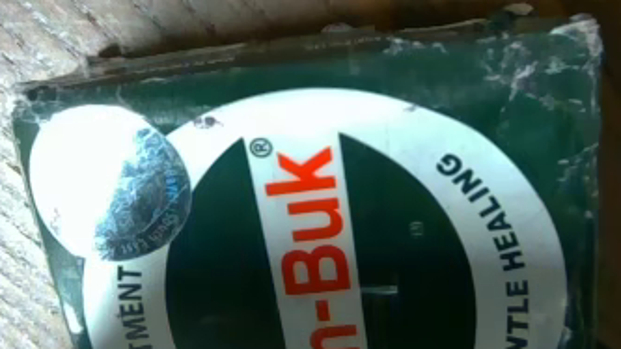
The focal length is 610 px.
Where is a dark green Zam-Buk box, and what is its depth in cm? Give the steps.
Pixel: (316, 196)
Opposite edges: (49, 256), (595, 249)
Span in the image = √((595 - 49)² + (256 - 249)²) = 546 px
True span ≈ 6.2 cm
Distance from the camera = focal length · true span / span in the image = 610 · 6.2 / 546 = 6.9 cm
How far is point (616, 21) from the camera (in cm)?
8.2
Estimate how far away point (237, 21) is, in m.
0.083
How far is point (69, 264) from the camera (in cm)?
6.9
